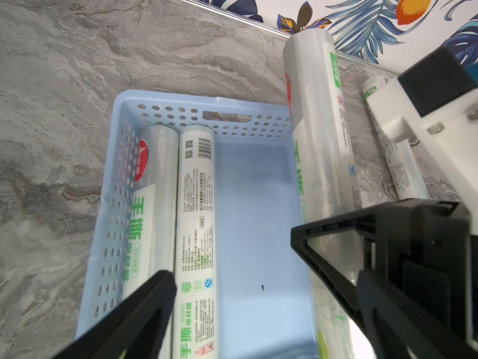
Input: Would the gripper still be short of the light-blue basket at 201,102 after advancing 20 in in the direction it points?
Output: no
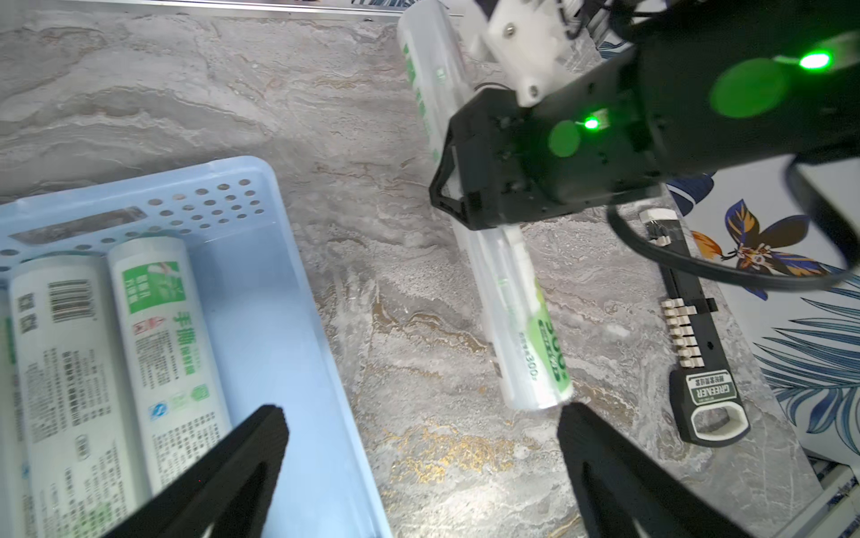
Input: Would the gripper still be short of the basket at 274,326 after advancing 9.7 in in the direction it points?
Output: no
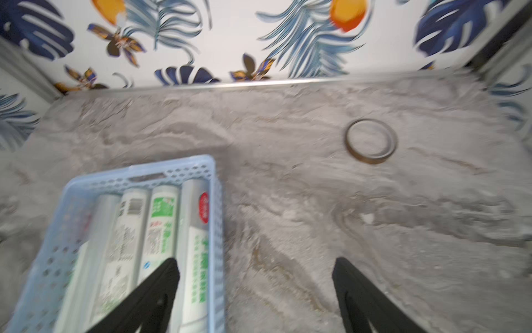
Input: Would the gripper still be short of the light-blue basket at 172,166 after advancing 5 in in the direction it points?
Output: yes
